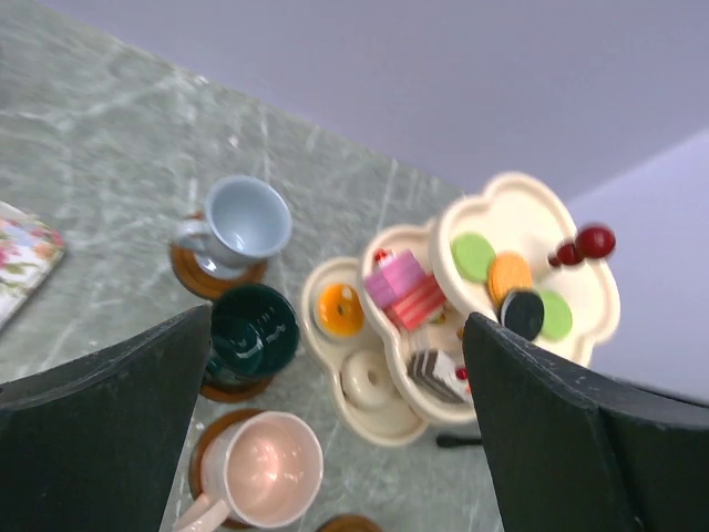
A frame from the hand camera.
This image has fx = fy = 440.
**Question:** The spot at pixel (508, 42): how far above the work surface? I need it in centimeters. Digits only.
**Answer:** 25.0

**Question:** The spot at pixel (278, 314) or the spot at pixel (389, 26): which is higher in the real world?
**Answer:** spot at pixel (389, 26)

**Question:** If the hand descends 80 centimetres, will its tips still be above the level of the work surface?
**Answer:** no

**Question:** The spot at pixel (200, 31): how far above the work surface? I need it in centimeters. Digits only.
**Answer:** 5.6

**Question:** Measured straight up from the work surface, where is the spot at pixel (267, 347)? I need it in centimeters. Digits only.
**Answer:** 4.6

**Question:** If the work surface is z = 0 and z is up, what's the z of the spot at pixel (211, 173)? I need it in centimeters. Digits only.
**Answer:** 0.0

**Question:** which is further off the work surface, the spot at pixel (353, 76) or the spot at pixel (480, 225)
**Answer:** spot at pixel (480, 225)

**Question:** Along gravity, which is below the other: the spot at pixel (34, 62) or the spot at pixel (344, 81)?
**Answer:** spot at pixel (34, 62)

